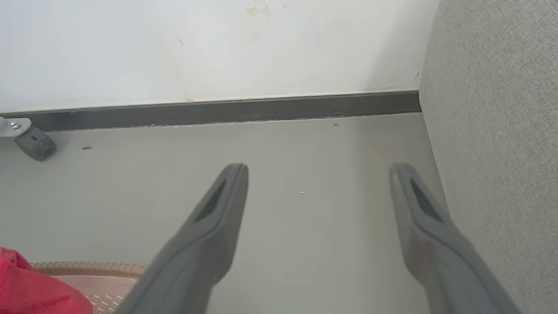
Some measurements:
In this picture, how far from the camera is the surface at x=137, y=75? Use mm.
About 597 mm.
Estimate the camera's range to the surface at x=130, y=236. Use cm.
About 53.7 cm.
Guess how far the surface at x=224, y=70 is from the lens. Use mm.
About 571 mm.
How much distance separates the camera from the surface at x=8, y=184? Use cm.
About 64.7 cm.
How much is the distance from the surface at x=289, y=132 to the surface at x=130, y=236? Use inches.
About 11.2 in.
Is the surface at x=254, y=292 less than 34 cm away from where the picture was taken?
No.
